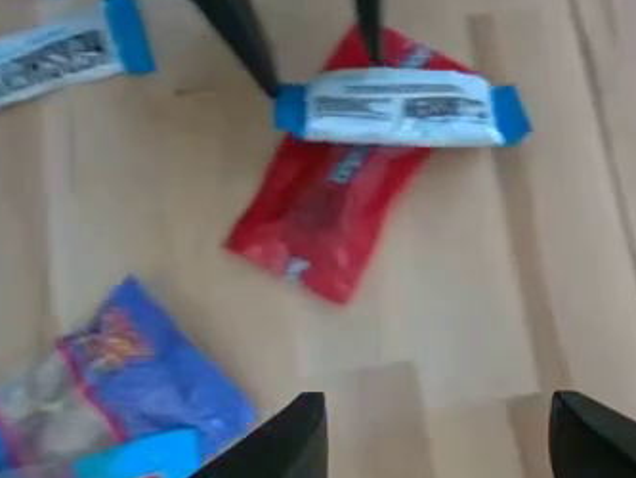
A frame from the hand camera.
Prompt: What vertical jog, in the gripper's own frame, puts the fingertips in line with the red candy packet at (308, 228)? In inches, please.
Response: up: 0.2 in

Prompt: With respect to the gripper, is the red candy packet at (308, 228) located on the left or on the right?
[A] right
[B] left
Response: [B] left

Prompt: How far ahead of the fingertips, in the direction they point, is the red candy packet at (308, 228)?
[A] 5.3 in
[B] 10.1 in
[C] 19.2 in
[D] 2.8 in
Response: [A] 5.3 in

